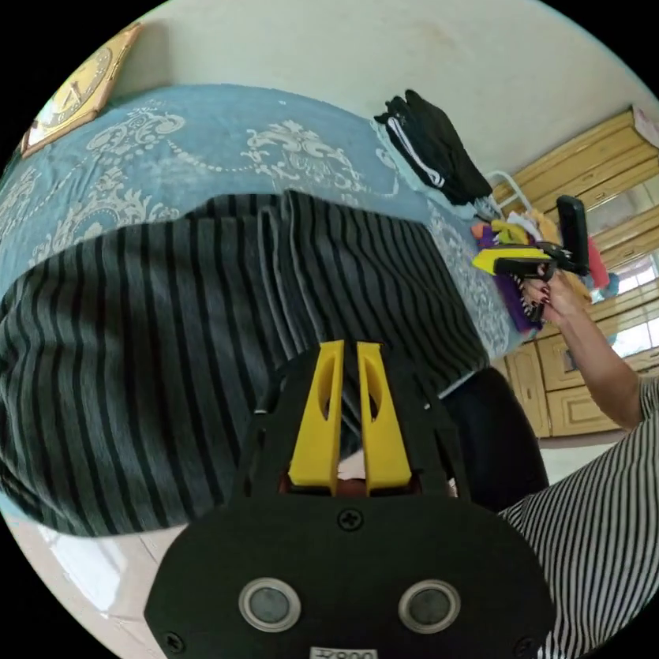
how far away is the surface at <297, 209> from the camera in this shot 26.9 cm.
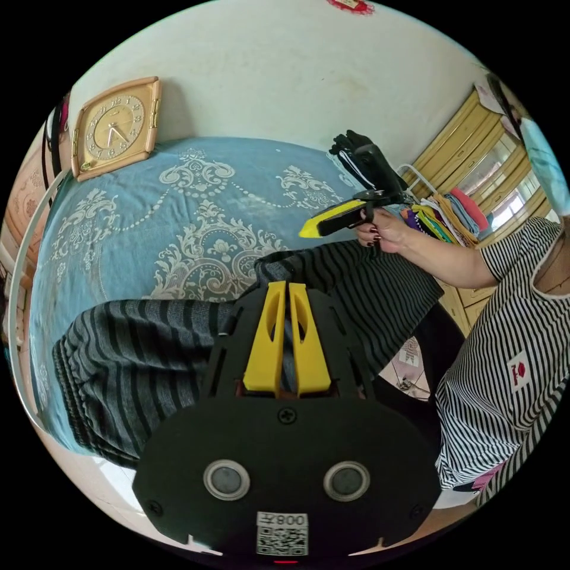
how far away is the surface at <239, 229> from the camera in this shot 38.2 cm.
